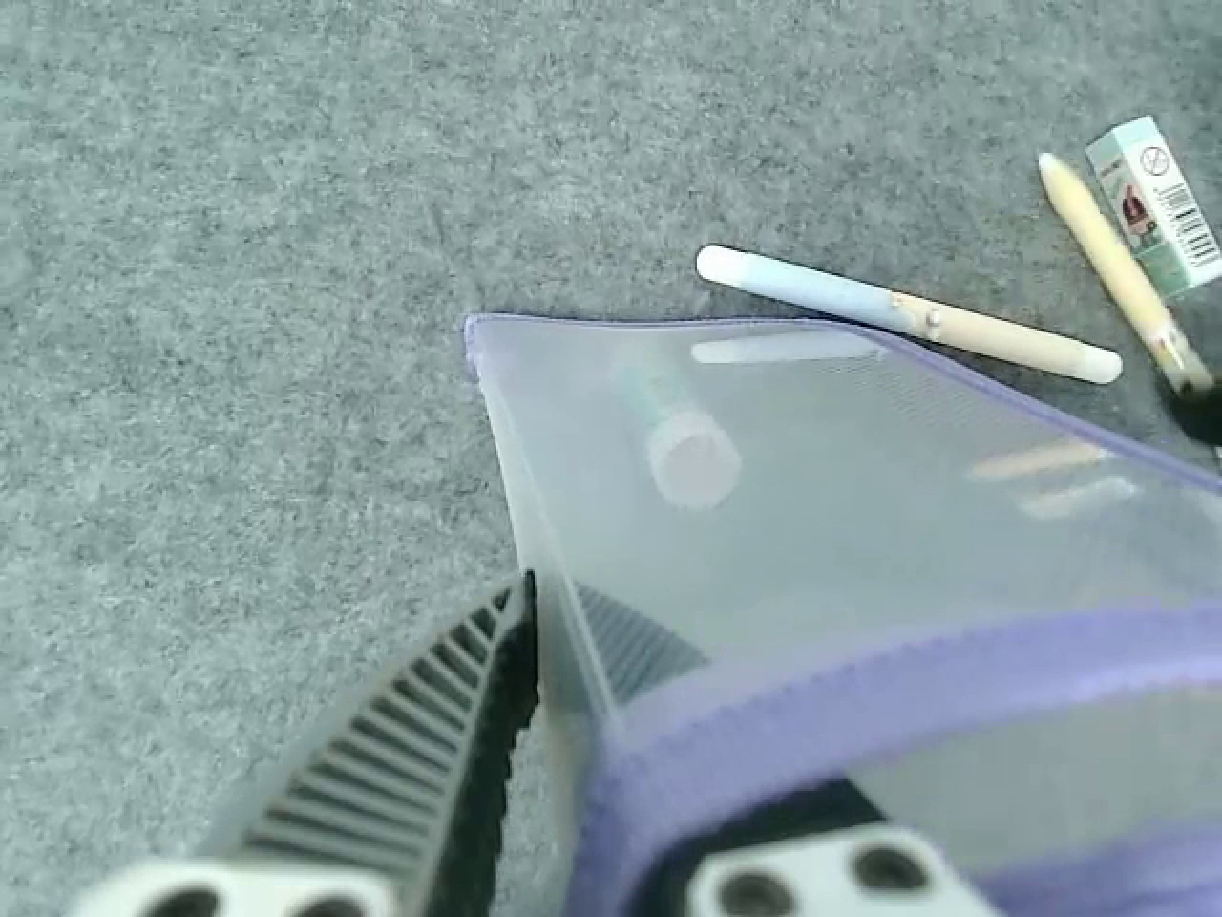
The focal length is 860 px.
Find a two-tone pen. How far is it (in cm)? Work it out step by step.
Location: (898, 316)
Endpoints: (696, 258), (1121, 371)
Apparent size = √((1121 - 696)² + (371 - 258)²) = 440 px
Physical size ≈ 14.3 cm
Depth = focal length × physical size / apparent size = 860 × 14.3 / 440 = 27.9 cm
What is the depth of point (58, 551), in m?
0.253
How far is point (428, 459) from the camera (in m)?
0.266
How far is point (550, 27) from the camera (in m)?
0.288
